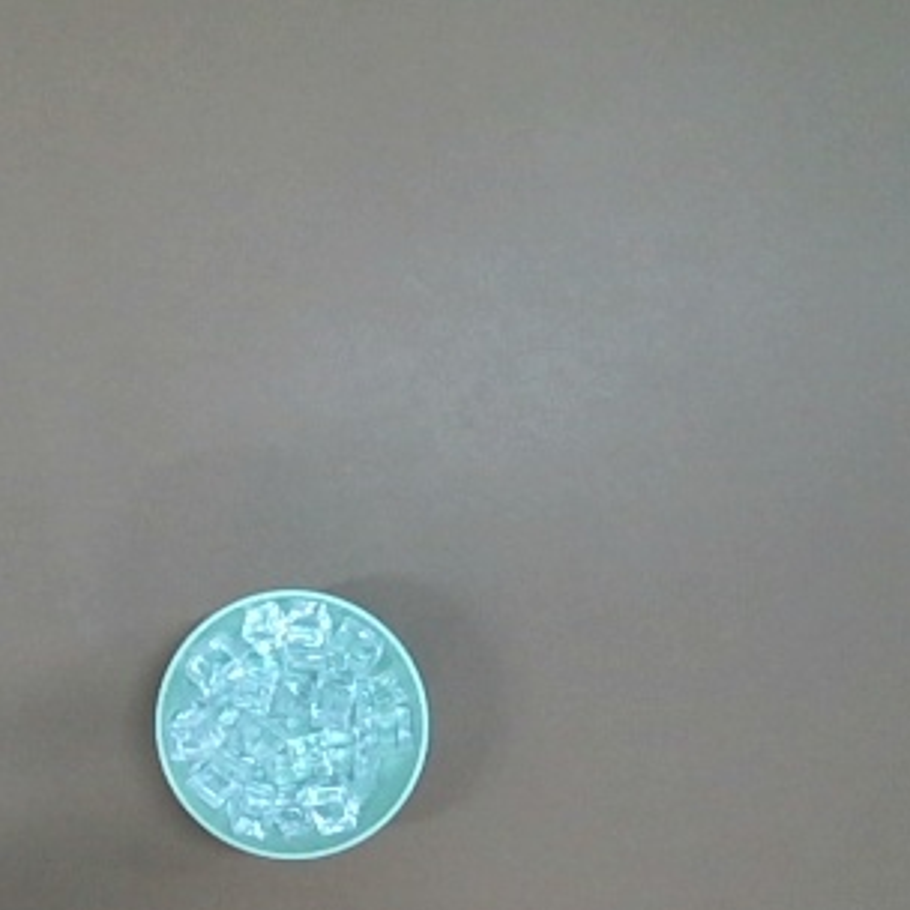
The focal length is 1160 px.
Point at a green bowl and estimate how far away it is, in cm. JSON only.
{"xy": [402, 767], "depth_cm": 57.7}
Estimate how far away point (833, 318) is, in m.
0.594
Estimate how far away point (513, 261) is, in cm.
59.5
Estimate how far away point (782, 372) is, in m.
0.597
